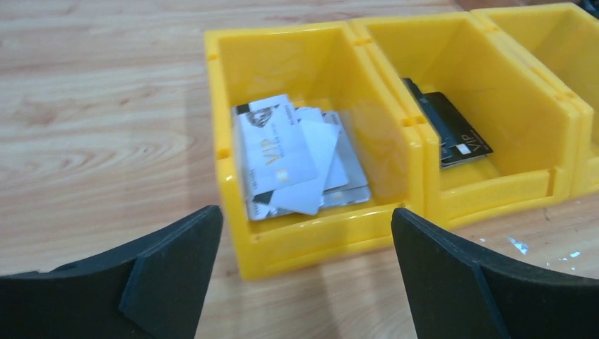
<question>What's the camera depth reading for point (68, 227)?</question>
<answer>The estimated depth of point (68, 227) from the camera is 22 cm.</answer>
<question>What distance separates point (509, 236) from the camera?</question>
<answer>The camera is separated from point (509, 236) by 23 cm.</answer>
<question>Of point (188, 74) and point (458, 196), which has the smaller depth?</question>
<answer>Depth-wise, of point (188, 74) and point (458, 196), the nearer is point (458, 196).</answer>
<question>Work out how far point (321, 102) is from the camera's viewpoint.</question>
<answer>The camera is separated from point (321, 102) by 30 cm.</answer>
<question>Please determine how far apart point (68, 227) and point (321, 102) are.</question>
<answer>The straight-line distance between point (68, 227) and point (321, 102) is 23 cm.</answer>
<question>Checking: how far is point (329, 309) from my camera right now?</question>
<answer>Point (329, 309) is at a depth of 20 cm.</answer>
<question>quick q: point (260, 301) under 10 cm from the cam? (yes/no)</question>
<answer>no</answer>
